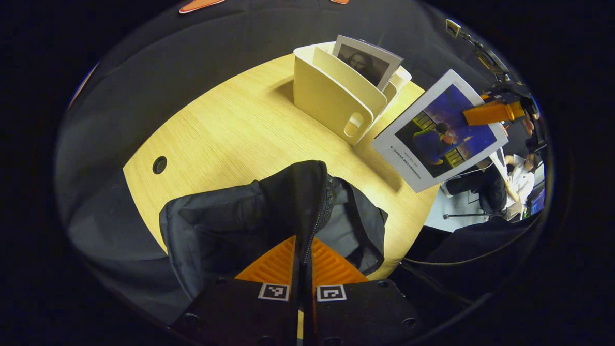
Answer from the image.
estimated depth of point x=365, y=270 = 26.8 cm
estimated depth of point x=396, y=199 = 37.5 cm
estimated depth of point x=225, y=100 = 42.6 cm
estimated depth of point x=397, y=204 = 37.1 cm
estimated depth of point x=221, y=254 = 24.2 cm
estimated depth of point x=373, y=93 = 31.7 cm
